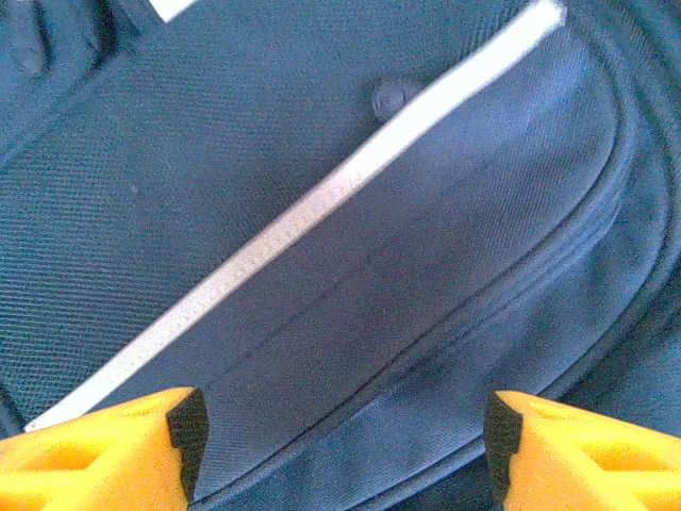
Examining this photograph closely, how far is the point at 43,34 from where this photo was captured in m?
0.152

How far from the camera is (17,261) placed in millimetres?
149

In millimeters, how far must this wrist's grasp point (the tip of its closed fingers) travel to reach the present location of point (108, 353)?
93

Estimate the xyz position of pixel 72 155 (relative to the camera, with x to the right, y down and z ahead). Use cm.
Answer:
(-9.6, -3.7, 15.1)

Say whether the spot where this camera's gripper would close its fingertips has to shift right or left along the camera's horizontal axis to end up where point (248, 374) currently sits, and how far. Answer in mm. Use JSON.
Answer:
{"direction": "left", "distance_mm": 30}

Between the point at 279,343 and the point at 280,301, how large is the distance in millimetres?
13

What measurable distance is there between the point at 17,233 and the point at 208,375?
3.48 inches

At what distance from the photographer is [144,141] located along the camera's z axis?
149mm

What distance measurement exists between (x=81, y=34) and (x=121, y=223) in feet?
0.237

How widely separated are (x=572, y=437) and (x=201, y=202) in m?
0.123

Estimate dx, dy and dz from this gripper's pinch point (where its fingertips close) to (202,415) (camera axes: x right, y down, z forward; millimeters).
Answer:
(-32, 2, 2)

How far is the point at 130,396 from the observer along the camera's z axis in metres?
0.137

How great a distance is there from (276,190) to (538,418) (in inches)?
3.91

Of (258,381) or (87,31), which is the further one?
(87,31)

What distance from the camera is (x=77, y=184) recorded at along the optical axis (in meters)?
0.150

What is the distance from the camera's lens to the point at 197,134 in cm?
14.6

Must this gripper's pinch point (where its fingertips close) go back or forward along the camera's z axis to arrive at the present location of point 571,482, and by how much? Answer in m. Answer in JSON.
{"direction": "back", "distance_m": 0.031}

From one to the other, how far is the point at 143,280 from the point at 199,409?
6.7cm

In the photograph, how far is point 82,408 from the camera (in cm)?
14.0

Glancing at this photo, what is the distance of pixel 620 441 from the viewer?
0.233 feet

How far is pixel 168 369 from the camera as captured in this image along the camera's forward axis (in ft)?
0.448

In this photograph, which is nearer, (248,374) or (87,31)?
(248,374)

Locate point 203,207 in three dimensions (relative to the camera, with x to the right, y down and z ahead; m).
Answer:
(-0.046, -0.017, 0.143)

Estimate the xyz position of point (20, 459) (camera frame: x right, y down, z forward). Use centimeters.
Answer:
(-4.8, 3.0, 6.3)
